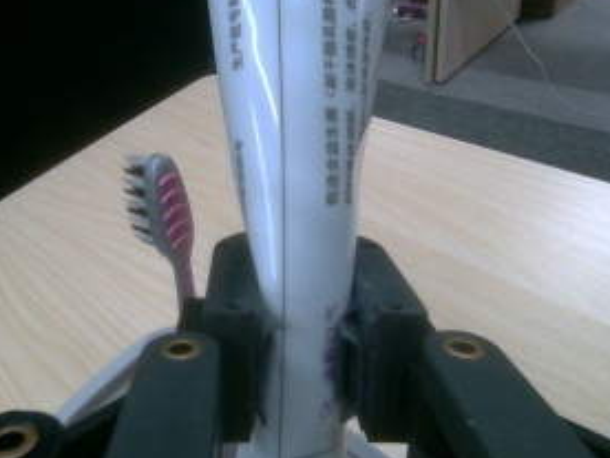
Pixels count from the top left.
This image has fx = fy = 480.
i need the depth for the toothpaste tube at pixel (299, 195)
78 mm
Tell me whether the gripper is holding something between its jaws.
Yes, the gripper is holding something between its jaws.
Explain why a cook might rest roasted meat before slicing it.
Resting helps the meat keep more of its juices when it is sliced.
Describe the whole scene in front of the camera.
A dark gripper holds a white tube with printed text upright over a light wood-grain table. A grey and pink toothbrush stands behind it on the left. Grey carpet and part of a wooden piece of furniture can be seen in the background.
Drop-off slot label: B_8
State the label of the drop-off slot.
The drop-off slot label is B_8.
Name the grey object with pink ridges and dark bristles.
It is a toothbrush.
